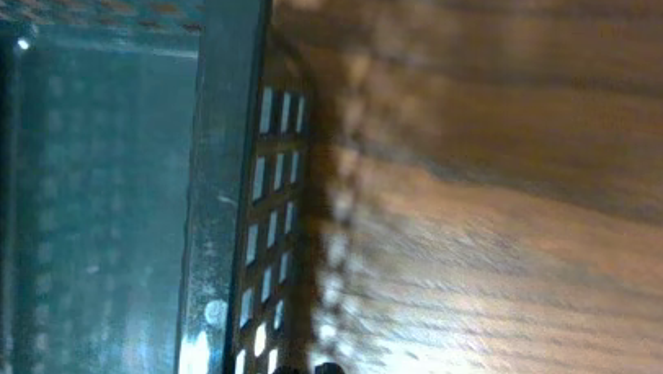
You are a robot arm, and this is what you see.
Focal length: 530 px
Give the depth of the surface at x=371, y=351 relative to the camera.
The surface at x=371, y=351 lies at roughly 15.2 centimetres from the camera.

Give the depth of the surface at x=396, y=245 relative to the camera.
The surface at x=396, y=245 lies at roughly 14.8 centimetres from the camera.

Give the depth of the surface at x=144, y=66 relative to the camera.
The surface at x=144, y=66 lies at roughly 16.0 centimetres from the camera.

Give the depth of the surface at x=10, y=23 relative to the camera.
The surface at x=10, y=23 lies at roughly 16.4 centimetres from the camera.

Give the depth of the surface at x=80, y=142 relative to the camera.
The surface at x=80, y=142 lies at roughly 17.0 centimetres from the camera.

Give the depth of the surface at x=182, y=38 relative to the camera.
The surface at x=182, y=38 lies at roughly 15.3 centimetres from the camera.

